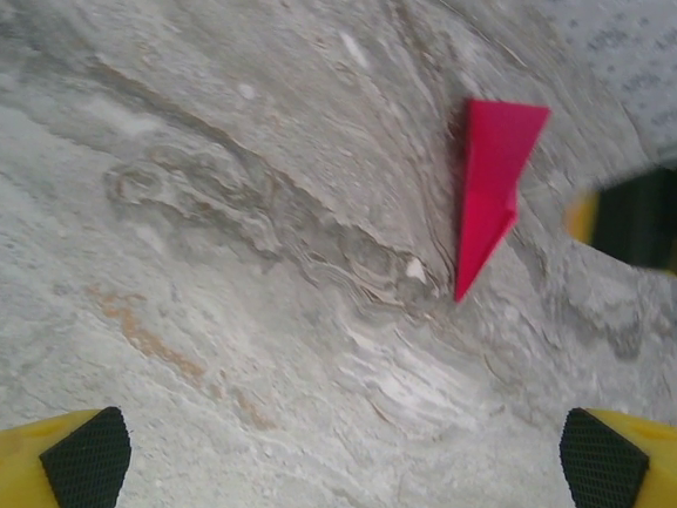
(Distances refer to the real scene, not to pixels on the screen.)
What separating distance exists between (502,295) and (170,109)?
325mm

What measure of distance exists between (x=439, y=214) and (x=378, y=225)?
0.075m

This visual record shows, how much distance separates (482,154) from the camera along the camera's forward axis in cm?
40.2

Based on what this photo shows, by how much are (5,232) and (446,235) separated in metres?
0.306

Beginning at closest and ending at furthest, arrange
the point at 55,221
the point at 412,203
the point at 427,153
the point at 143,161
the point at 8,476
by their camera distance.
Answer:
the point at 8,476 < the point at 55,221 < the point at 143,161 < the point at 412,203 < the point at 427,153

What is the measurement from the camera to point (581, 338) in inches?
20.14

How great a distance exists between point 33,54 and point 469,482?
396mm

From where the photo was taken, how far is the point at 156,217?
243mm

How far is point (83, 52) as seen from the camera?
23.5 centimetres

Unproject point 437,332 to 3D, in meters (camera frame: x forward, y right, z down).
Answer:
(0.364, 0.078, 0.062)

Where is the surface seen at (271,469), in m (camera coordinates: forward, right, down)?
(0.257, -0.038, 0.122)

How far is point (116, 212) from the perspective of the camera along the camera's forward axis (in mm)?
231

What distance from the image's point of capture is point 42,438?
74 mm

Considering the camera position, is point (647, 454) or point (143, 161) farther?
point (143, 161)

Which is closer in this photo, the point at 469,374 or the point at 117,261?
the point at 117,261

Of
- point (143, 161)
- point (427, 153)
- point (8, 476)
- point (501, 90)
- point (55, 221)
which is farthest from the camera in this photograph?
point (501, 90)

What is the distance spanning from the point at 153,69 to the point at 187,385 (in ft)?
0.570

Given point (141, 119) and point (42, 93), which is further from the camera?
point (141, 119)

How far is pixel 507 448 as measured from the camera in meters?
0.394

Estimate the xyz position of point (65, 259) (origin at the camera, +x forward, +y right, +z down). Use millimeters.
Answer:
(213, -127, 3)

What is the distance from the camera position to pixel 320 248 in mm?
307

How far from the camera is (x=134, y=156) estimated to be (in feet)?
0.792

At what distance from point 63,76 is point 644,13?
0.690m
